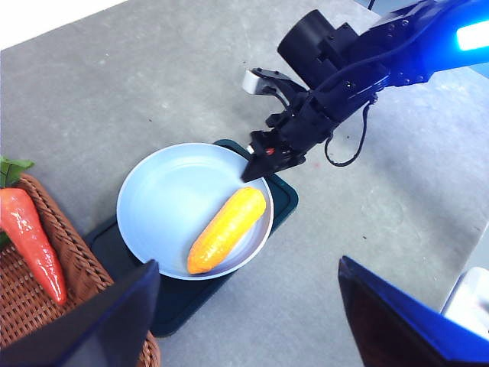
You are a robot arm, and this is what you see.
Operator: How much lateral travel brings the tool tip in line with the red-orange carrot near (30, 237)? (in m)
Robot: It comes to 0.240 m left.
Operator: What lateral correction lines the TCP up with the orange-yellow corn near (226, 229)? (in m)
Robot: For the orange-yellow corn near (226, 229): 0.031 m left.
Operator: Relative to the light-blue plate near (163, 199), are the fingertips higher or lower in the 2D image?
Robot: The fingertips are lower in the 2D image.
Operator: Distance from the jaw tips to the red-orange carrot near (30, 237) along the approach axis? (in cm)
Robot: 23.1 cm.
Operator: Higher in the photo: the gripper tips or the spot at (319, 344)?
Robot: The gripper tips are higher in the photo.
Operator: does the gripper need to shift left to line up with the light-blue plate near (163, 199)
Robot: yes
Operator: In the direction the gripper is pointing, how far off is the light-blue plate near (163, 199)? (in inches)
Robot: Something like 13.7 in.
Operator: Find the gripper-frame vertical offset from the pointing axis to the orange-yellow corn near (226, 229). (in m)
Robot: Shift 0.139 m down.
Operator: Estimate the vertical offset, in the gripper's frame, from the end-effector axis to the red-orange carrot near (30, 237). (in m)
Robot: Move 0.117 m down.
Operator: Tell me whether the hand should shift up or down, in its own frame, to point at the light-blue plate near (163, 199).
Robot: It's down.
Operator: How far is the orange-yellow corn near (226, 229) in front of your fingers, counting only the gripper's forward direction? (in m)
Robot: Approximately 0.289 m.
